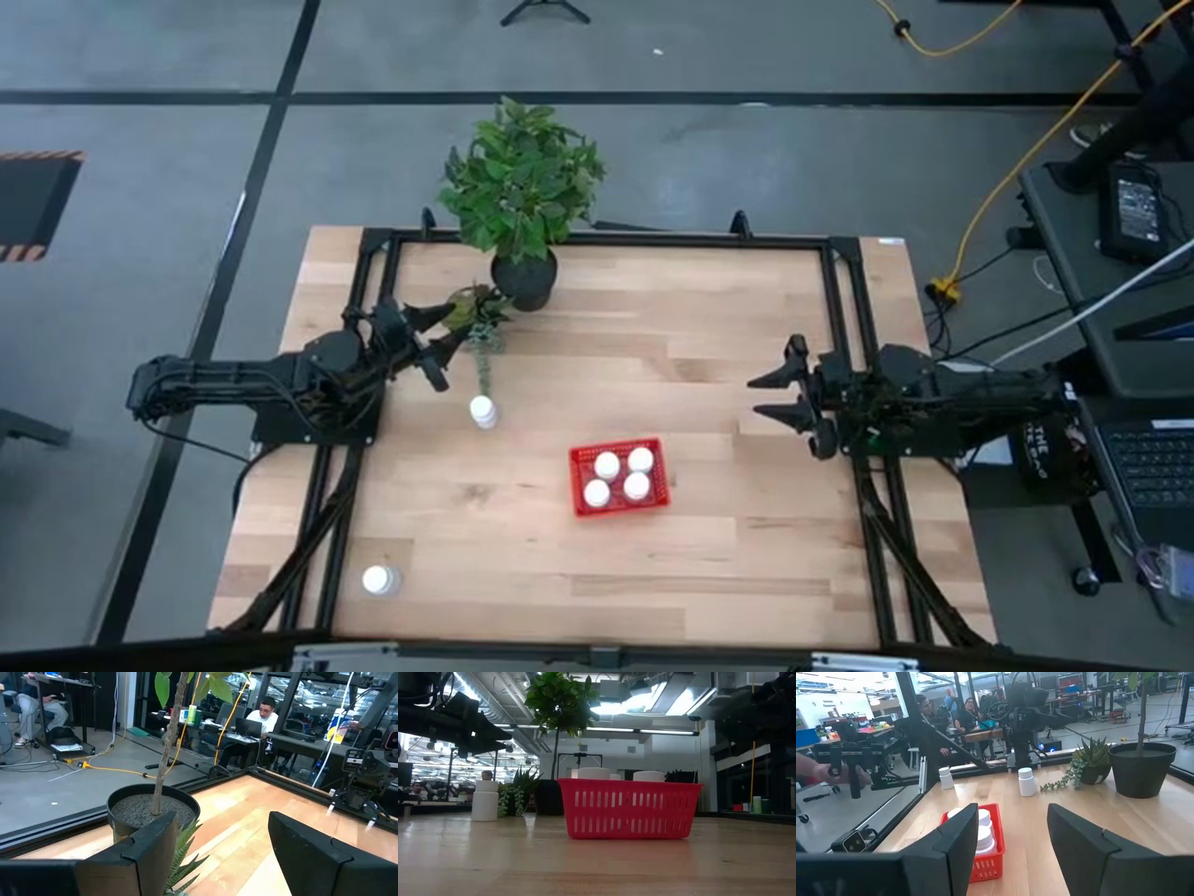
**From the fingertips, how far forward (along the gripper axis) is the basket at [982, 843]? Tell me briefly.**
14.0 centimeters forward.

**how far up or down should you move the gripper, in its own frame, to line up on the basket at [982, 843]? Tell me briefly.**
12.1 centimeters down in the tool frame.

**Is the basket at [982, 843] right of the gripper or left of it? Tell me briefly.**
The basket at [982, 843]? left.

